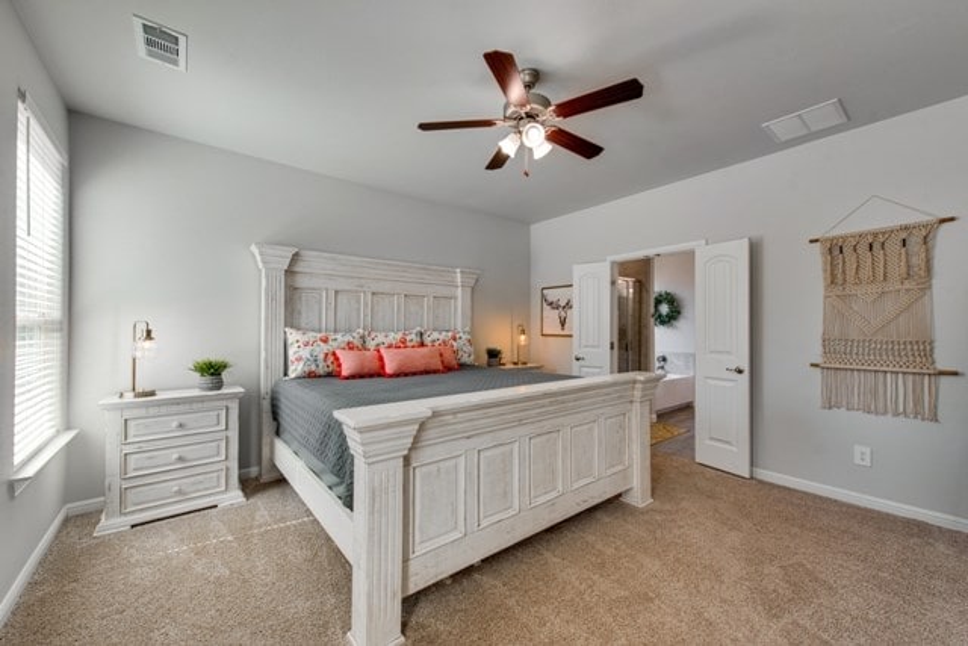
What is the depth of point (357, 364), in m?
3.170
